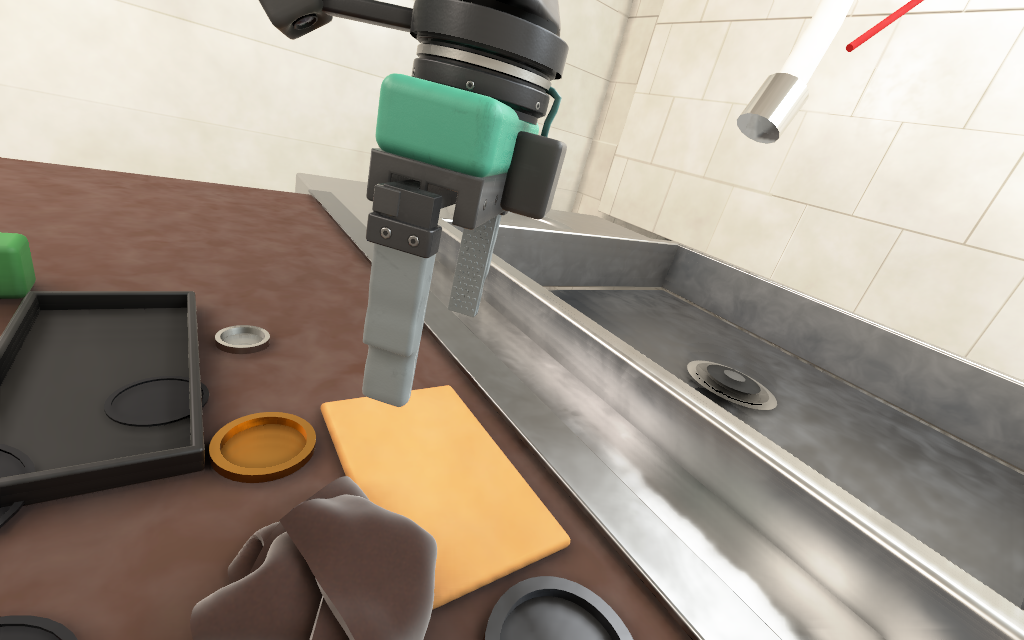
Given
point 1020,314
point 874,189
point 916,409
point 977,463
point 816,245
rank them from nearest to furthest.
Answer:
point 977,463 < point 916,409 < point 1020,314 < point 874,189 < point 816,245

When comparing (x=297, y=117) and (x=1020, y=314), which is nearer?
(x=1020, y=314)

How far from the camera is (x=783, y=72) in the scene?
104.8 cm

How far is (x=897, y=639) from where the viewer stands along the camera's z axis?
1.093ft

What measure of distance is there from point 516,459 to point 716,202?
181.5 centimetres

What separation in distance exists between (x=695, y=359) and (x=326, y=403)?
2.822 feet

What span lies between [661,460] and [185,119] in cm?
186.2

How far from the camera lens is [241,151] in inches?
64.61

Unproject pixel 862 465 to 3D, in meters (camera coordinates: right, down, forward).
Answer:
(0.612, 0.254, 0.764)

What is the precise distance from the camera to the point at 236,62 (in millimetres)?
1519

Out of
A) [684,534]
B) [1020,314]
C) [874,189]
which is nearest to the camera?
[684,534]

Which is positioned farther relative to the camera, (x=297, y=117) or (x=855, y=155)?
(x=297, y=117)

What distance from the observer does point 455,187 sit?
16.7 cm

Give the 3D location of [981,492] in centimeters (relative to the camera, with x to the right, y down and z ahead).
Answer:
(83.5, 30.7, 77.9)

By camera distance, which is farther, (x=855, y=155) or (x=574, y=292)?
(x=855, y=155)

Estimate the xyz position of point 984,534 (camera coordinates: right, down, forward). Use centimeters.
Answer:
(71.6, 32.5, 66.3)

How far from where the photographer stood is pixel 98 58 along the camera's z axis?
1.34 meters

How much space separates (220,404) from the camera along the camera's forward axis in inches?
15.54

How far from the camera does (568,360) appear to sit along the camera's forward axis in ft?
2.02

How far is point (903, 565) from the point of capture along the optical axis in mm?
328

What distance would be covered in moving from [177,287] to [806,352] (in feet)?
4.65

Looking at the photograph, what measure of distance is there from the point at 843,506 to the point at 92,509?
21.78 inches

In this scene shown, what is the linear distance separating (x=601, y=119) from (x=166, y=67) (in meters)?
1.94
